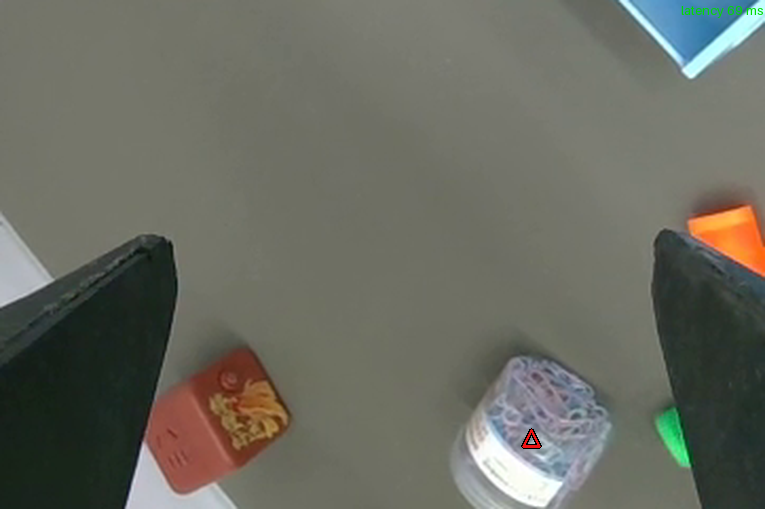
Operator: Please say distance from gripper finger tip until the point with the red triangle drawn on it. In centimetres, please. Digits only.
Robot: 24.6
